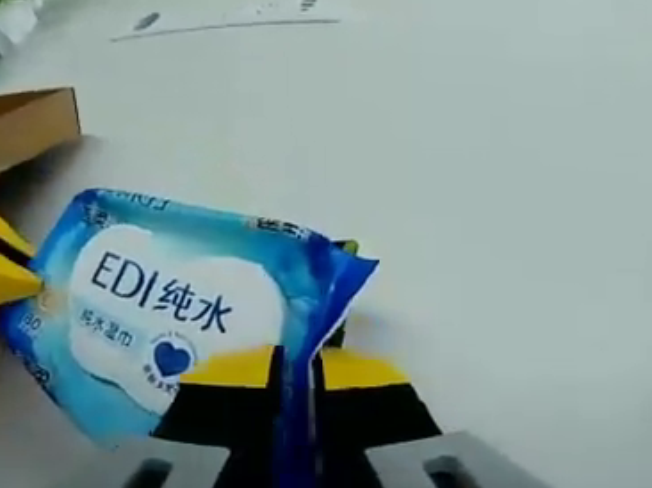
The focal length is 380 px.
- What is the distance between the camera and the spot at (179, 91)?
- I'd say 27.3 centimetres.
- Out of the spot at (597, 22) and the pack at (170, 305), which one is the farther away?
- the spot at (597, 22)
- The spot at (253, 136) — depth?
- I'd estimate 23.3 centimetres.
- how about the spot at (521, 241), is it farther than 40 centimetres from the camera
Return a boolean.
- False
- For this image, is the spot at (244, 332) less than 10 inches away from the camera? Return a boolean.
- True
